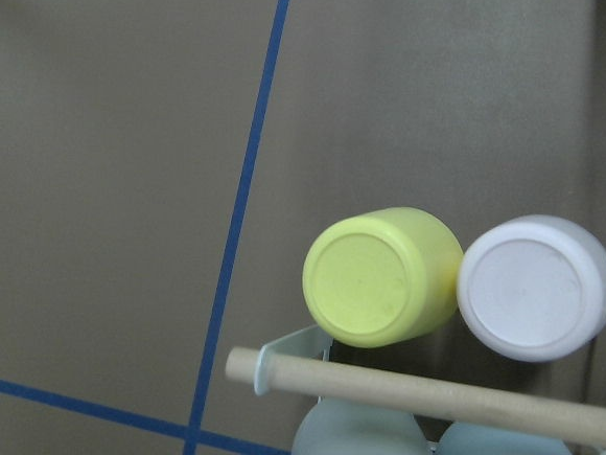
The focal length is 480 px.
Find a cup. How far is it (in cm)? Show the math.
Location: (537, 282)
Edge pixels: (505, 224), (569, 353)
Size in the image = sqrt((569 - 505)^2 + (353 - 224)^2) = 144 px
True size: about 5.7 cm
Depth = focal length * true size / size in the image = 480 * 5.7 / 144 = 19.0 cm
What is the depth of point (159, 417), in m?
0.374
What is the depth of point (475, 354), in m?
0.343
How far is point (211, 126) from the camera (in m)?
0.413
